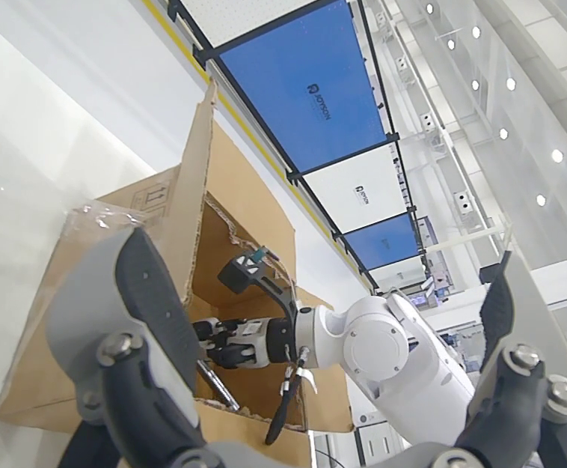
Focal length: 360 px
What's the z-distance of the surface at x=468, y=11 from the camera?

~5.89 meters

Compared with the surface at x=50, y=263, is the surface at x=405, y=219 farther from the camera? (yes/no)

yes

the depth at the surface at x=145, y=119?

~1.74 meters

is the surface at x=367, y=34 further away than 2 meters from cam
(yes/no)

yes

How far from the camera would you say the surface at x=498, y=28 is?

~5.15 meters

What's the z-distance of the surface at x=509, y=195 from the camera?

~5.75 meters

Between the surface at x=498, y=28 and the surface at x=468, y=11, what's the distance?

~1.03 meters

Please compute the straight-line distance between the surface at x=145, y=119 and the surface at x=367, y=34.

~1.59 meters

